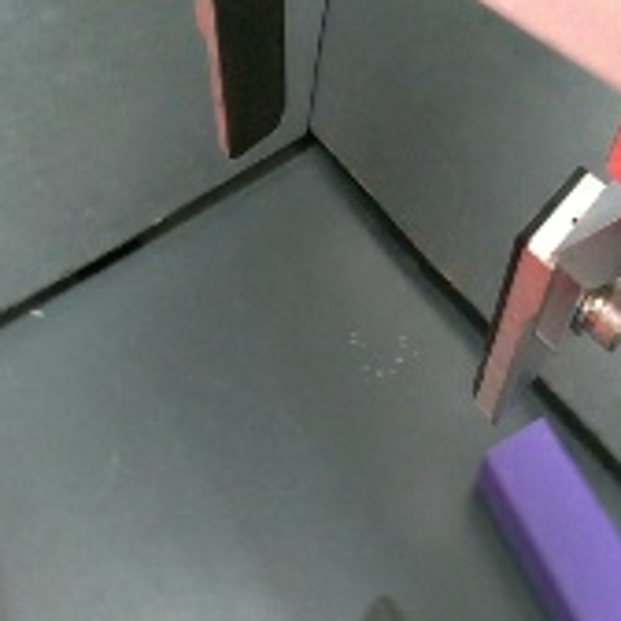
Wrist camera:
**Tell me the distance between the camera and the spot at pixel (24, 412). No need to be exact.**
27 cm

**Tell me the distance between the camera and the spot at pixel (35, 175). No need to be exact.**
30 cm

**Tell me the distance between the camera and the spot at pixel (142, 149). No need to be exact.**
32 cm

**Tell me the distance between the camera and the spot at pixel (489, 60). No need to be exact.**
30 cm

